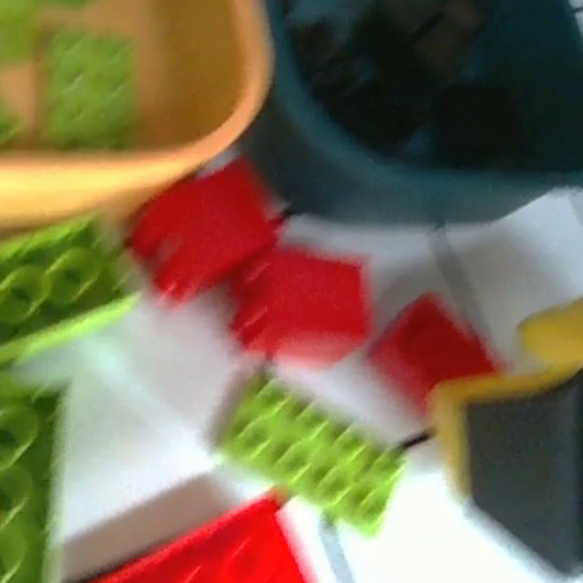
width (the green brick at pixel (x=311, y=453)):
0.03 metres
length of the green brick at pixel (x=311, y=453):
0.06 metres
the green brick at pixel (x=311, y=453) z distance from camera:
0.25 metres
